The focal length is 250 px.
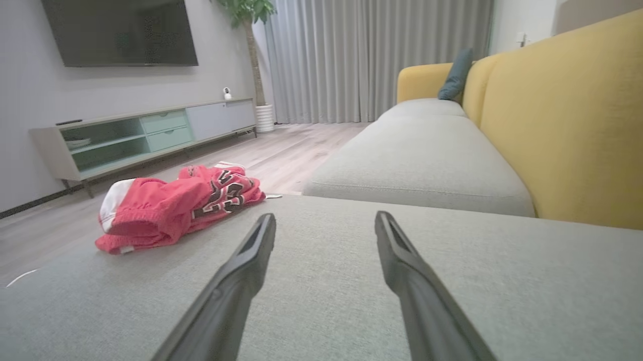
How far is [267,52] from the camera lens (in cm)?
386.2

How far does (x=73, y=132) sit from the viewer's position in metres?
1.647

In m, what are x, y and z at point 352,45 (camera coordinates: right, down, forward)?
(0.429, -2.169, 3.426)

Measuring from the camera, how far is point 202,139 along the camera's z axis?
2534 mm

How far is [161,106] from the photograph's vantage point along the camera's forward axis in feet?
7.919

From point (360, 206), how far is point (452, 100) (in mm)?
2188

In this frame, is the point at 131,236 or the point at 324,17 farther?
the point at 324,17

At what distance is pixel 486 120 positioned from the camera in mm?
1162

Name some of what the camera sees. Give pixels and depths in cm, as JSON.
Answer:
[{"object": "garment", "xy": [176, 205], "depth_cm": 33.8}, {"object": "low TV cabinet", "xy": [145, 135], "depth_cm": 202.9}]

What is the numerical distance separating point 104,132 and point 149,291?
2.206 metres

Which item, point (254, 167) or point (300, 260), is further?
point (254, 167)

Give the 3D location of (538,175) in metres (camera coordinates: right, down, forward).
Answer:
(0.495, -0.058, 0.550)

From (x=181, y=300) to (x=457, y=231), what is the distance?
1.137 ft

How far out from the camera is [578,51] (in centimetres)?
46.2

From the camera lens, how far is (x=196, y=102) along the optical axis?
2782mm

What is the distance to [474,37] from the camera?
290.7 centimetres

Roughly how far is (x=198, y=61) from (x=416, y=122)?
2664 mm

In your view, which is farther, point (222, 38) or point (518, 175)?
point (222, 38)
